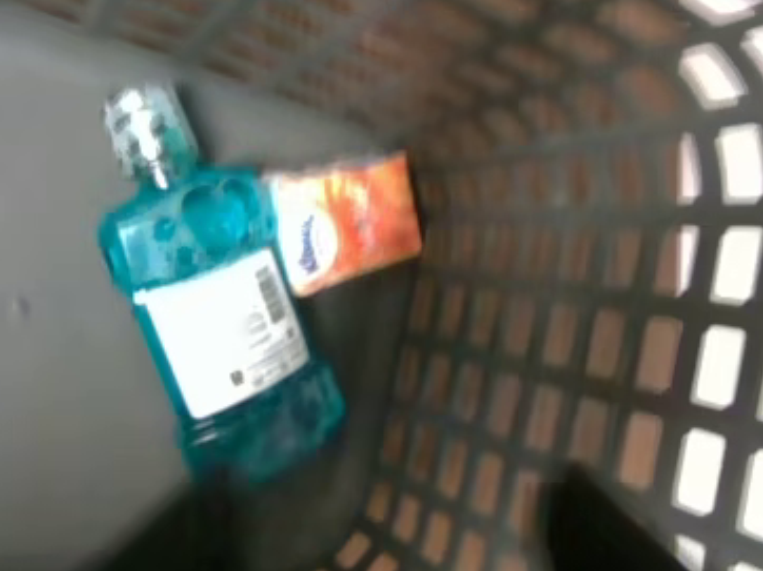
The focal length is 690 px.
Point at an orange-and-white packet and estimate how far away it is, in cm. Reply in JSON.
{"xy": [348, 224], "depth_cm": 33.1}
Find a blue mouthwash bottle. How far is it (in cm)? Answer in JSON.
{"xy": [188, 237], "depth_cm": 28.6}
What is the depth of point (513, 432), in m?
0.296
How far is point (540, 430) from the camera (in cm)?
28.4
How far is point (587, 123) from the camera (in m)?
0.263
